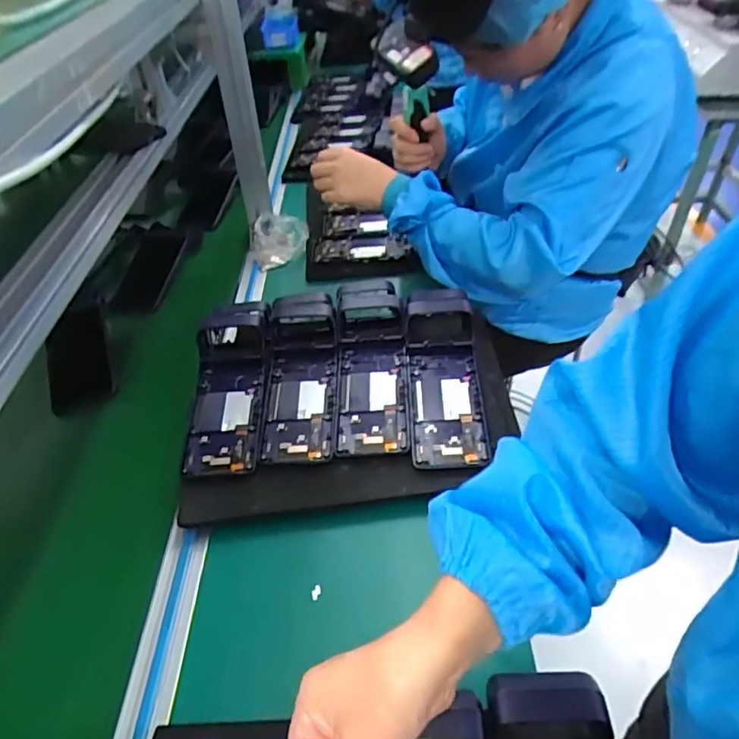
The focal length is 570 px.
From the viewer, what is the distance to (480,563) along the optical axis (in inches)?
12.29

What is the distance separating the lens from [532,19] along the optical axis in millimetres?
658

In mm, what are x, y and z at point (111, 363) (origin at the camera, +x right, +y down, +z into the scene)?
(-360, -8, 793)

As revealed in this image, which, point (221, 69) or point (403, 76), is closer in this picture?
point (403, 76)

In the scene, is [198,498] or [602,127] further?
[602,127]

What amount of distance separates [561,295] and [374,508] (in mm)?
611

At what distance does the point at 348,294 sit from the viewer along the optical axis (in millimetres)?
784

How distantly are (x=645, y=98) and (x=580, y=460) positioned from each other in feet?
2.087

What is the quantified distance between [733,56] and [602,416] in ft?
6.605

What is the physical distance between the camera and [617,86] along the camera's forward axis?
2.416 feet

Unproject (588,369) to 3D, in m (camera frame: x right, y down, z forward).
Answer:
(0.131, 0.000, 0.340)

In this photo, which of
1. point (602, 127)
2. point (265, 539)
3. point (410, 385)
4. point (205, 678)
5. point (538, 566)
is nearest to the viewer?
point (538, 566)

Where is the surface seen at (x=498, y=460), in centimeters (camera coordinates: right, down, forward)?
(7.8, 5.5, 34.4)

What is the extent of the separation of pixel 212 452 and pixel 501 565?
1.269ft

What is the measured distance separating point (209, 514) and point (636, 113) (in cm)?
71.2

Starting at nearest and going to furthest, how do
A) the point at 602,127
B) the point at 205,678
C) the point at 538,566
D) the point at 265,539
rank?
the point at 538,566
the point at 205,678
the point at 265,539
the point at 602,127

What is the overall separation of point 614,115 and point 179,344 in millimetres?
672

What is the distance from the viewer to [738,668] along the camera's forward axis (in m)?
0.224

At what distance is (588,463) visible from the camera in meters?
0.325

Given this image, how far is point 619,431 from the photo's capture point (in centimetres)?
31.4

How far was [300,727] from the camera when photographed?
0.317 m

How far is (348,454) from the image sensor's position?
0.605 metres

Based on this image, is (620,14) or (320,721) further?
(620,14)
